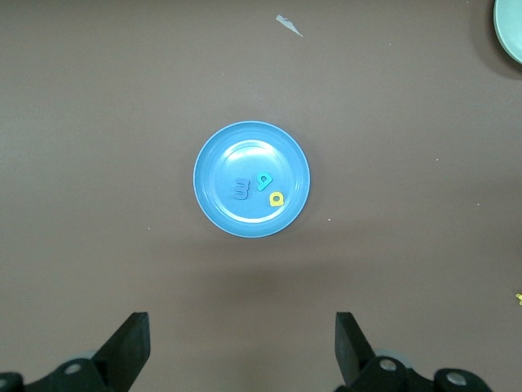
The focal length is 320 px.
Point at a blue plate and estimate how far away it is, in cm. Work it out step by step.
Position in the image: (250, 169)
Endpoints: (193, 179), (309, 179)
Size in the image = 309 - 193 = 116 px
Real size ≈ 19.6 cm
Distance = focal length × real size / size in the image = 320 × 19.6 / 116 = 54.1 cm
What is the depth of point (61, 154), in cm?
56.2
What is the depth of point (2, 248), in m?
0.585
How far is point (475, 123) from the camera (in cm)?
53.7
